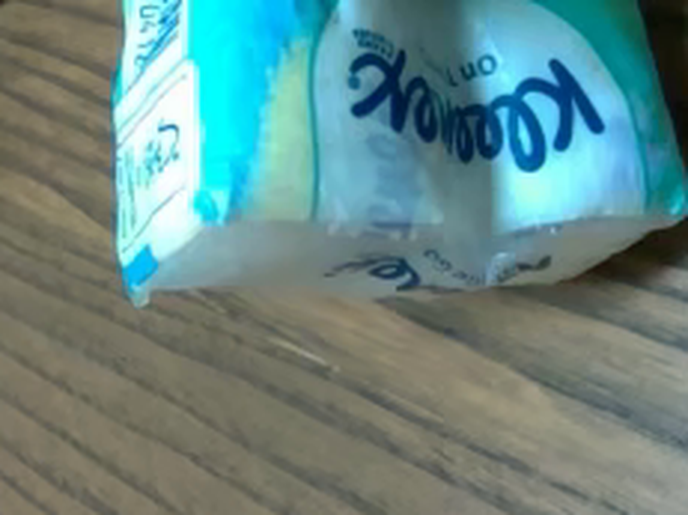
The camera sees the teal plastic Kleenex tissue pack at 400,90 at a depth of 83 mm.
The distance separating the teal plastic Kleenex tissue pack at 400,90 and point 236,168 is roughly 17 mm.
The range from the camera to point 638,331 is 107 mm.
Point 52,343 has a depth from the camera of 192 mm.
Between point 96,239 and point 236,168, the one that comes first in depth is point 236,168.
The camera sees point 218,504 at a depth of 152 mm.
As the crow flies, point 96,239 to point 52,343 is 25 mm.
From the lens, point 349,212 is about 79 mm away.
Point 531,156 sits 91 mm from the camera.
